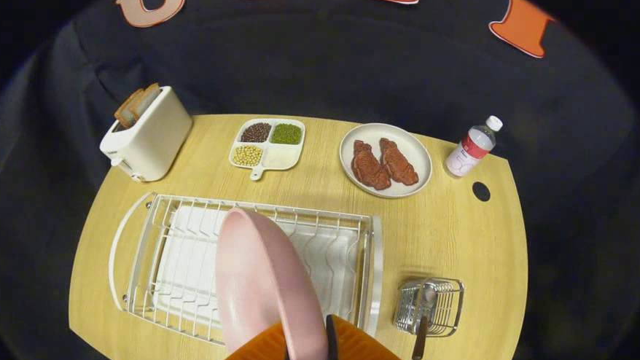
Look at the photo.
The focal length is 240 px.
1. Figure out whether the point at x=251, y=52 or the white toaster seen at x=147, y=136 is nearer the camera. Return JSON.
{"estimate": "white toaster seen at x=147, y=136"}
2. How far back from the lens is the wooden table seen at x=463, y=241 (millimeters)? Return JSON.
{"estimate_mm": 399}
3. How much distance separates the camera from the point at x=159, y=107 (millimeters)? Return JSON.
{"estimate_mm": 380}
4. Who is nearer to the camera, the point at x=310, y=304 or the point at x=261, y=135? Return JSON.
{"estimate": "point at x=310, y=304"}
